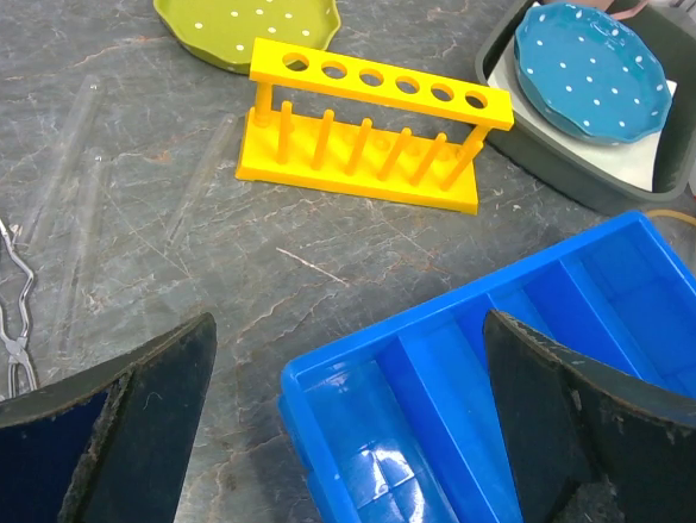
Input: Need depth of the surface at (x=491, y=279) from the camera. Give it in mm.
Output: Approximately 332 mm.
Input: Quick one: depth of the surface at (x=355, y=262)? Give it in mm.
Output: Roughly 413 mm.
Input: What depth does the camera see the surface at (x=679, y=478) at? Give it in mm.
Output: Roughly 60 mm.
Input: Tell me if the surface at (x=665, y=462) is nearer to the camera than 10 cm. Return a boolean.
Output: true
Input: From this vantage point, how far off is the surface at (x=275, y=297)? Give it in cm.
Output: The camera is 38.2 cm from the surface at (x=275, y=297).
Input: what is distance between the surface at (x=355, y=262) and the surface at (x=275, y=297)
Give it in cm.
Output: Estimated: 7.8 cm.
